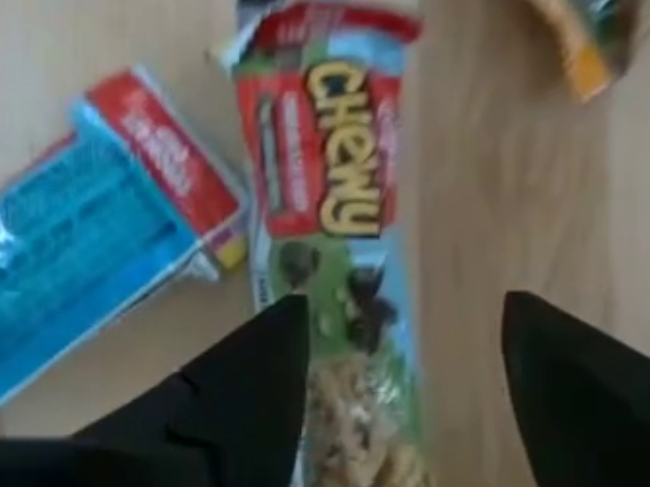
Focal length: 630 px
1. Is the Chewy bar located at 331,265 left or right of the robot hand?
left
2. Is the blue bar located at 20,297 rightward of where the gripper currently is? Reply YES or NO.
NO
